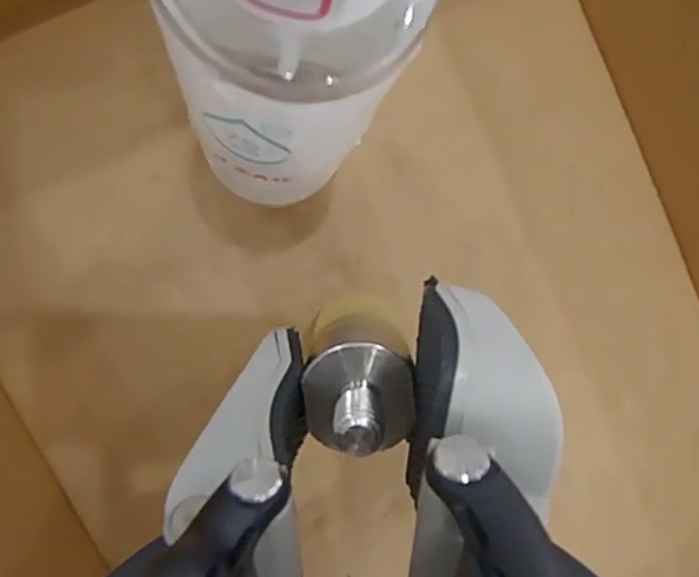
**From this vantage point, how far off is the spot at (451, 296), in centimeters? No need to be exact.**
11 cm

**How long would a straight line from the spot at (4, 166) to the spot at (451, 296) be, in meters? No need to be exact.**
0.12 m

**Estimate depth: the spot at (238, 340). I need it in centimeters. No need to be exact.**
16 cm

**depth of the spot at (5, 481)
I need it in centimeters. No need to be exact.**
13 cm

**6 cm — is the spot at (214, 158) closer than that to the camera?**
nope

